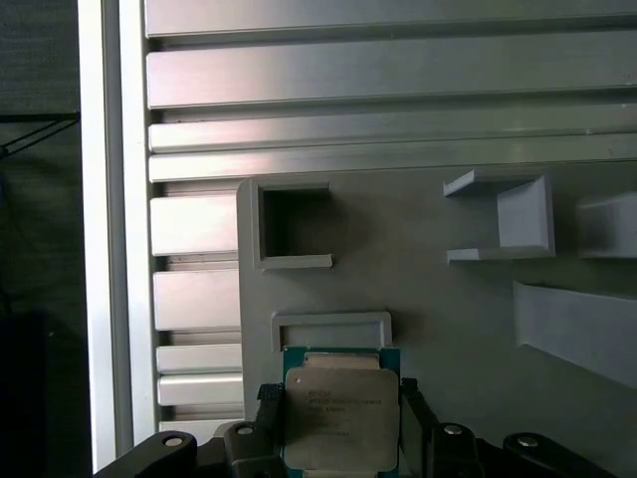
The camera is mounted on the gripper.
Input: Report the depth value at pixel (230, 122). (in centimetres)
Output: 21.4 cm.
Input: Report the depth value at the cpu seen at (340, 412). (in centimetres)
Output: 14.6 cm.
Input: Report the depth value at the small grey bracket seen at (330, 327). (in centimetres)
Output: 19.3 cm.
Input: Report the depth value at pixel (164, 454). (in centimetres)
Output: 9.7 cm.
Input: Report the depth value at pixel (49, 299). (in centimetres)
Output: 106.6 cm.
